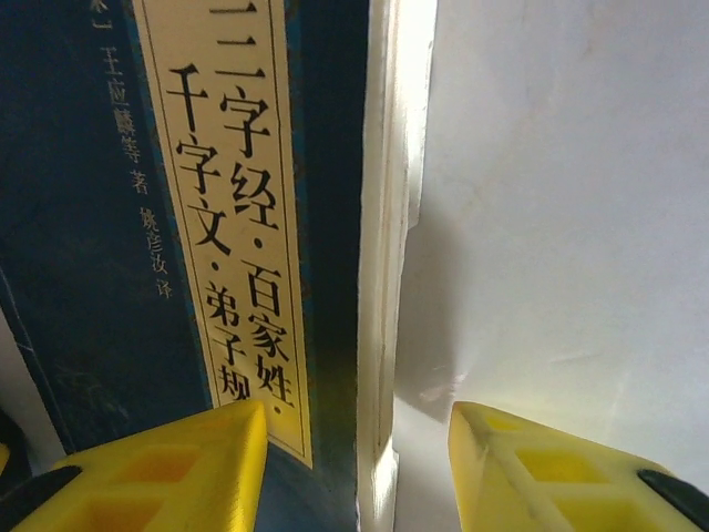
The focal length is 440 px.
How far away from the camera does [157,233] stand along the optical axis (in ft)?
0.29

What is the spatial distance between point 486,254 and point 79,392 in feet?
0.43

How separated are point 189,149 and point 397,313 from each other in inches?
1.81

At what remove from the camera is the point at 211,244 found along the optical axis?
82mm

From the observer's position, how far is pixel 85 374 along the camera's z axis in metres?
0.13

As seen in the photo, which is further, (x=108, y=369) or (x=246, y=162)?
(x=108, y=369)

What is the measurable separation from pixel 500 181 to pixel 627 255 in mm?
23

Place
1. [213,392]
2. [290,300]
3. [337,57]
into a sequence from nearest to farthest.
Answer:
[337,57], [290,300], [213,392]

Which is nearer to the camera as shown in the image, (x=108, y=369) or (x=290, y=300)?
(x=290, y=300)

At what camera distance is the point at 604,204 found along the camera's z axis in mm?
65

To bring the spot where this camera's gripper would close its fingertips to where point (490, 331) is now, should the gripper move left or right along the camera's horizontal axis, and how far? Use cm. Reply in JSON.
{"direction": "right", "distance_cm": 2.5}

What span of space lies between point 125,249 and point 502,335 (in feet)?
0.27

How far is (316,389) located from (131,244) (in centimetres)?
5.1

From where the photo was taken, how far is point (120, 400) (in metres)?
0.13

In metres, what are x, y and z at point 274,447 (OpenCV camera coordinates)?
(-0.018, 0.042, 0.100)

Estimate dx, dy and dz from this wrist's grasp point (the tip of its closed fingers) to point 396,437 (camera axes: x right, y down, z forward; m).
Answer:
(0.009, 0.007, 0.010)

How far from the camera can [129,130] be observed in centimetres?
8.0

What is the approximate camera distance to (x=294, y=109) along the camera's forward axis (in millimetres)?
63

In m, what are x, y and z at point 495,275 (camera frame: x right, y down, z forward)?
(0.026, 0.002, 0.077)

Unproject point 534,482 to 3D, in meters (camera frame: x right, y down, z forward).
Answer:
(0.026, 0.030, 0.061)

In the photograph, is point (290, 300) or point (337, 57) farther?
point (290, 300)

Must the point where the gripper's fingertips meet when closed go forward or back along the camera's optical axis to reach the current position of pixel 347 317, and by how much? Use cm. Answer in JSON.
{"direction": "back", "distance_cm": 1.9}

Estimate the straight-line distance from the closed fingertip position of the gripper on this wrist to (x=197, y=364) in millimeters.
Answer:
40

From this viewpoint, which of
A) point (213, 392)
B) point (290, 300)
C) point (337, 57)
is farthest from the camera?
point (213, 392)

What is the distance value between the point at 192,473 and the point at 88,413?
0.10 metres

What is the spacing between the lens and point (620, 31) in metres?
0.06

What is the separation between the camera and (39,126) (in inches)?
3.60
